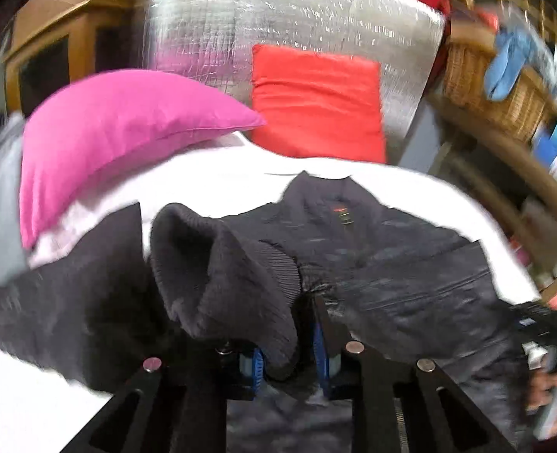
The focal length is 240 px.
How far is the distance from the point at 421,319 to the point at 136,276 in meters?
0.303

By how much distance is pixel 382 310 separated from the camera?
0.235 meters

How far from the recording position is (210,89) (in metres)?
0.345

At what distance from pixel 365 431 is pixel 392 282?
26.3 centimetres

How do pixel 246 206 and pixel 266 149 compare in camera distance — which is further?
pixel 266 149

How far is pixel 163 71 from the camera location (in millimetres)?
574

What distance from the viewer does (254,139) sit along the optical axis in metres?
0.558

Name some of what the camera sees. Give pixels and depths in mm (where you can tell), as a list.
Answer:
- pink pillow (112,131): 222 mm
- wicker basket (465,73)
- red cushion (317,108): 574 mm
- black quilted jacket (402,270): 284 mm
- white bedspread (216,170): 376 mm
- silver foil panel (286,19)

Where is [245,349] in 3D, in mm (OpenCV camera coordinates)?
(-11, 41, 71)

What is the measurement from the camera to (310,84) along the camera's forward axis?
1.893 ft

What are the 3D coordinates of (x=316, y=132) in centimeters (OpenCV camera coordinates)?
(9.5, -24.3, 57.1)

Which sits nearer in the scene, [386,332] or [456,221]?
[386,332]

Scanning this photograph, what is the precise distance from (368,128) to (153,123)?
0.566m

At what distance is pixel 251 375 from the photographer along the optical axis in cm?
6.3

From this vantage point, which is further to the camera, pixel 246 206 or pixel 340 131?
pixel 340 131

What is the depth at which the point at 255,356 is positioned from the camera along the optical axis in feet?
0.229

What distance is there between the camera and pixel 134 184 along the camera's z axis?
12.52 inches

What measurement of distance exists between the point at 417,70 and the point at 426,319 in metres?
0.823
